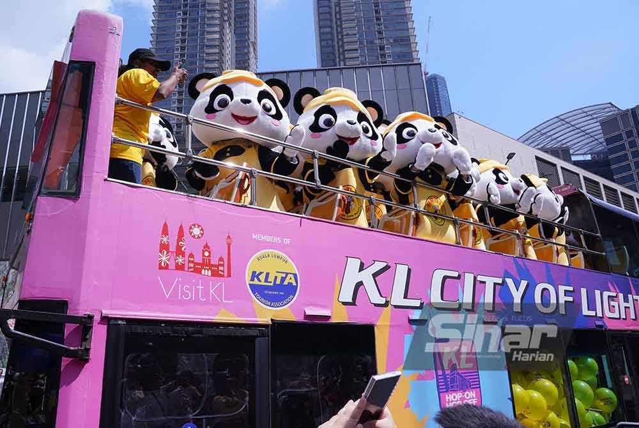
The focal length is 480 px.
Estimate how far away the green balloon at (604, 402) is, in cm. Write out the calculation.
Opposite edges: (605, 387), (605, 413)
Physical span ≈ 29.3 cm
Span in the image = 413 - 387 = 26 px
Depth = focal length × physical span / span in the image = 480 × 29.3 / 26 = 540.9 cm
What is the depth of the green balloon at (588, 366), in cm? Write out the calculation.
Opposite edges: (586, 356), (586, 380)
Physical span ≈ 26.9 cm
Span in the image = 380 - 356 = 24 px
Depth = focal length × physical span / span in the image = 480 × 26.9 / 24 = 538.0 cm
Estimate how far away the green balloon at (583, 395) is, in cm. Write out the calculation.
Opposite edges: (572, 382), (593, 402)
Physical span ≈ 31.4 cm
Span in the image = √((593 - 572)² + (402 - 382)²) = 29 px
Depth = focal length × physical span / span in the image = 480 × 31.4 / 29 = 519.7 cm
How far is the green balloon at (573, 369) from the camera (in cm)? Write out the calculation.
Opposite edges: (571, 359), (575, 379)
Physical span ≈ 22.9 cm
Span in the image = √((575 - 571)² + (379 - 359)²) = 20 px
Depth = focal length × physical span / span in the image = 480 × 22.9 / 20 = 549.6 cm
